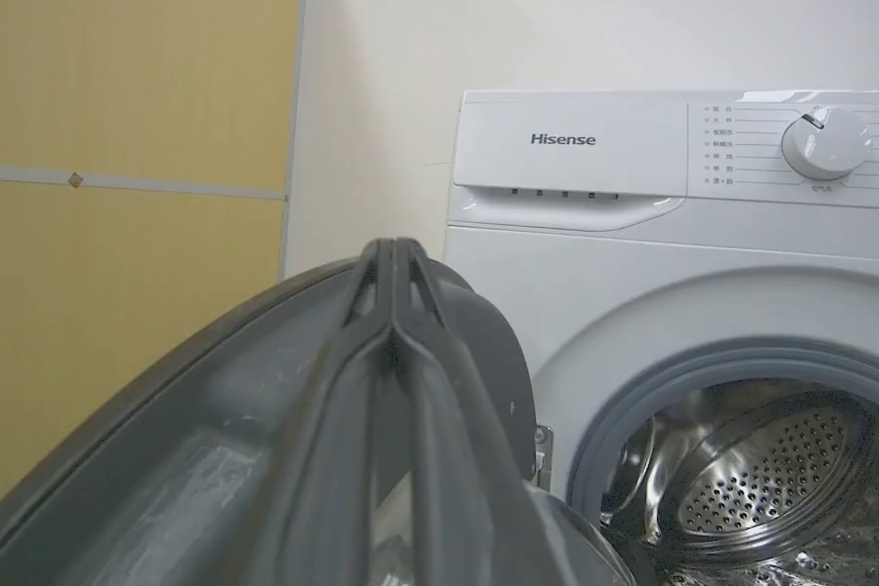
Q: will need to grip the dial, how wide is it
Answer in a sentence.
A: The width across the dial works out to 2.5 inches.
Q: Checking: how far is the dial from my camera right now? Answer in a sentence.
A: The dial appears at a camera distance of 14.3 inches.
